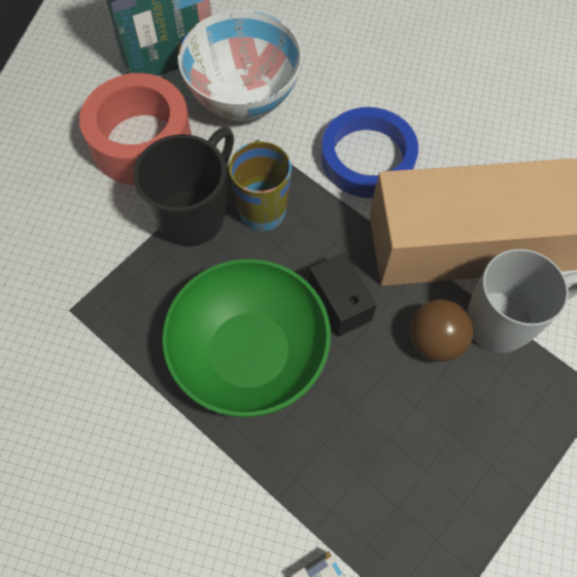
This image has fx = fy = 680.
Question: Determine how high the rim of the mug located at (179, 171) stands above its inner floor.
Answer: 7.9 cm.

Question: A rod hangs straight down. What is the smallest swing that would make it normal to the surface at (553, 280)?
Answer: 90°.

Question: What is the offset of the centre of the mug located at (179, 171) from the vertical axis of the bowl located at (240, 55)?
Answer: 16.4 cm.

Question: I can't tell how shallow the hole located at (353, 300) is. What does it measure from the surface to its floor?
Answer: 0.9 cm.

